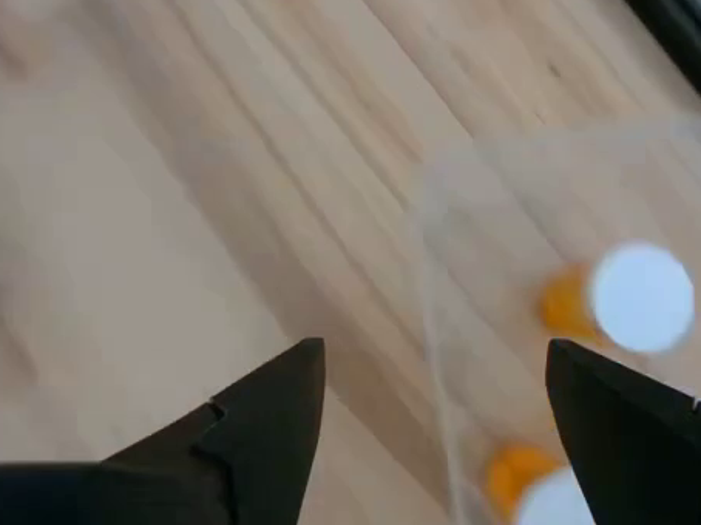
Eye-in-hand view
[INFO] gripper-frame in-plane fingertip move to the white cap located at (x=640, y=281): Right by 3.8 in / down by 0.9 in.
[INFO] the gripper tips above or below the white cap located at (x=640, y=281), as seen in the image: Below.
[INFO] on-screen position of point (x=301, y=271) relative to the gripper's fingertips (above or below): Above.
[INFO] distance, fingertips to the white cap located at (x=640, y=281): 5.7 in.
